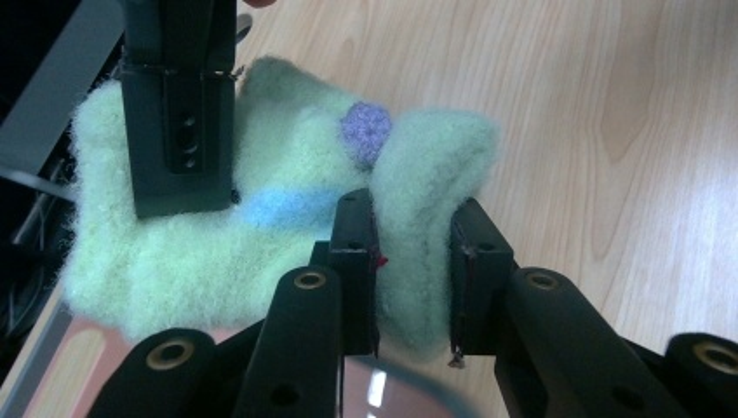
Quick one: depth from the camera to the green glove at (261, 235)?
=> 4in
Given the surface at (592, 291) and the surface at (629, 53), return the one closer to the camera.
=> the surface at (592, 291)
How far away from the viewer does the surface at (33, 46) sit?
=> 53in
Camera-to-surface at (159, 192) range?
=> 4in
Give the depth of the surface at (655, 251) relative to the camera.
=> 7in
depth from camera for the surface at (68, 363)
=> 9in
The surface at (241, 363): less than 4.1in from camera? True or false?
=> true
